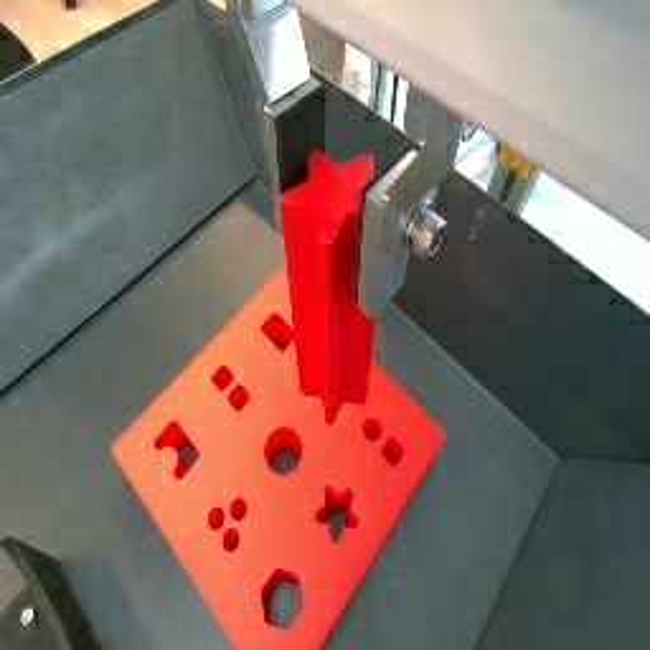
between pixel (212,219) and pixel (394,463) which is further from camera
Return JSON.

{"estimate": "pixel (212,219)"}

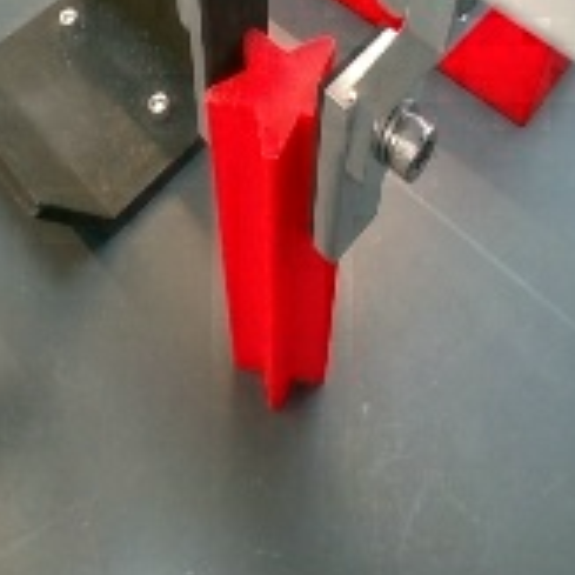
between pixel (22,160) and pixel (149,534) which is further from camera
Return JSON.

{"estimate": "pixel (22,160)"}

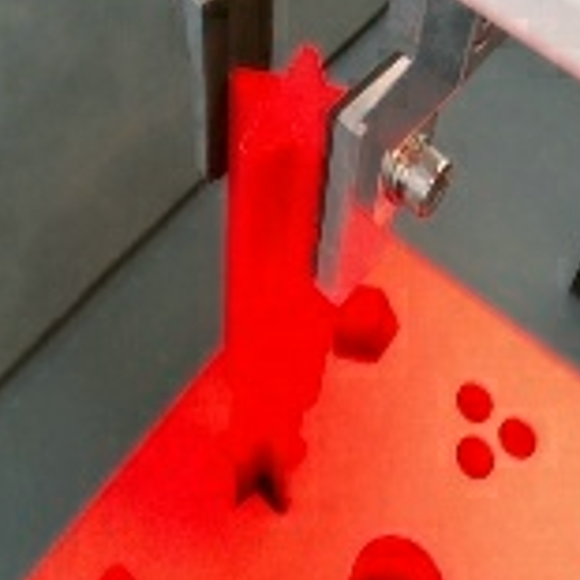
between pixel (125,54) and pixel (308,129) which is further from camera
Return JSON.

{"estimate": "pixel (125,54)"}

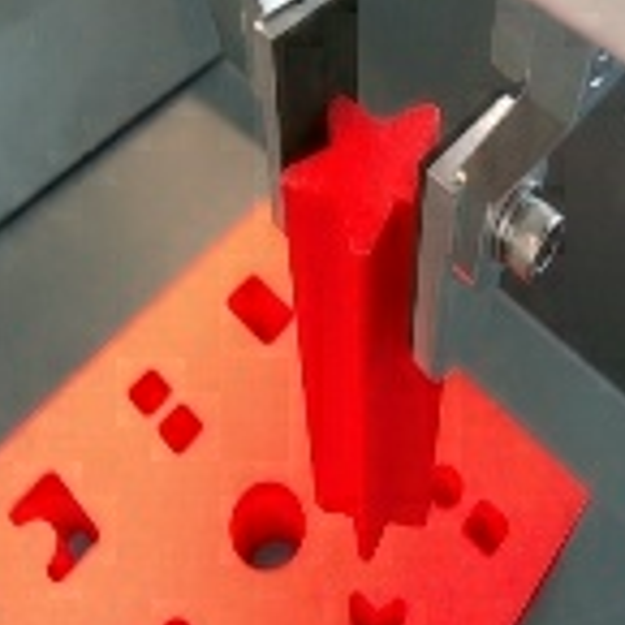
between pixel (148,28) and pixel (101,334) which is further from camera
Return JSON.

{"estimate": "pixel (148,28)"}

